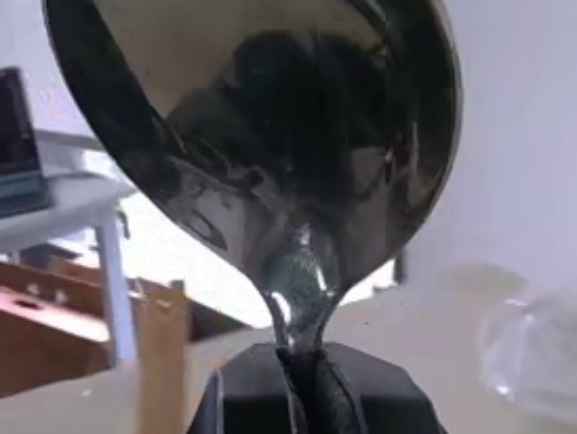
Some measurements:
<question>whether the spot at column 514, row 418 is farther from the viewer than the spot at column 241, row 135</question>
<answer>yes</answer>
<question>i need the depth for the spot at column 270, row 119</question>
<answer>109 millimetres</answer>
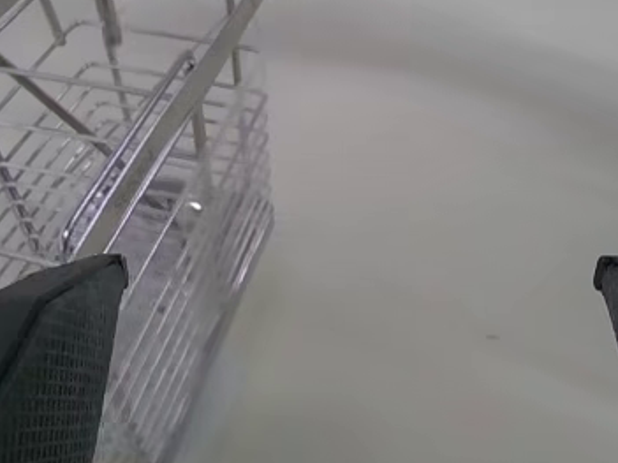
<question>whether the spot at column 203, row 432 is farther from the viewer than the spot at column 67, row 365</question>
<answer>yes</answer>
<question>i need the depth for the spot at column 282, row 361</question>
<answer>294 millimetres</answer>
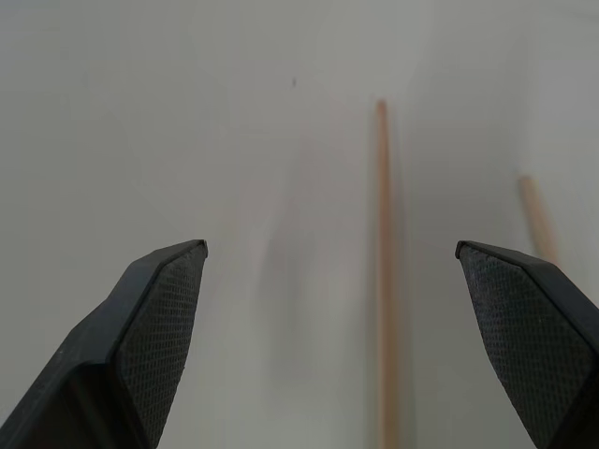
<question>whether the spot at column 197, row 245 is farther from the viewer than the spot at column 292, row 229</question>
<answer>no</answer>
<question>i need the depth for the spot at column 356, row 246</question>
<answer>162 millimetres</answer>
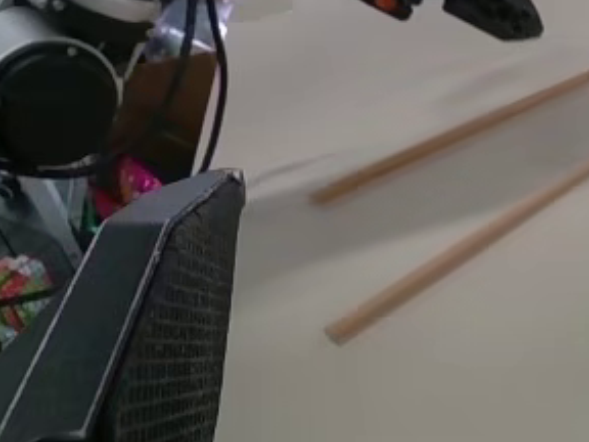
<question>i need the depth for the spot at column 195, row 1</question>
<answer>423 millimetres</answer>
